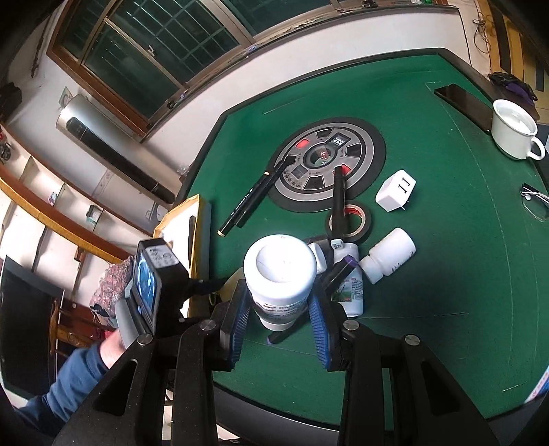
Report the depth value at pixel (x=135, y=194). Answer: 67.3in
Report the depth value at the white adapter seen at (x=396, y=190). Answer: 7.7in
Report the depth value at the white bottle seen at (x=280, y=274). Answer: 3.4in
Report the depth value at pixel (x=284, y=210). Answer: 12.9in
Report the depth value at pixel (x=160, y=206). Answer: 76.7in
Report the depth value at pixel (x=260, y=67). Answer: 38.3in
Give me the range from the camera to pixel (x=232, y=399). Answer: 8.7in
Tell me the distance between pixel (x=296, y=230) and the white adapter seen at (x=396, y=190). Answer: 5.9in
